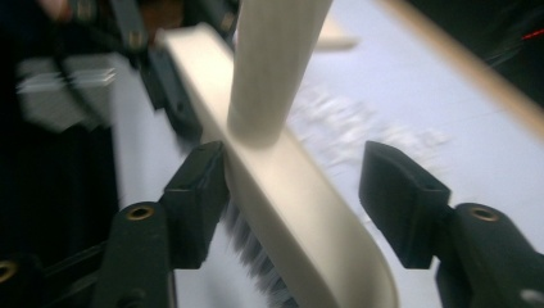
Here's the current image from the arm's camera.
Prompt: Report the depth value at the surface at (447, 172). Reply in plain English.
Response: The camera's distance to the surface at (447, 172) comes out to 0.303 m.

Prompt: does the surface at (515, 214) sit further than 0.1 m away from the lens
Response: Yes.

Prompt: For this image, is the camera closer to the brush located at (302, 193) or not, when compared with the surface at (322, 114)?
Response: Yes.

Prompt: Would you say the surface at (309, 86) lies more than 0.2 m from where the camera is?
Response: Yes.

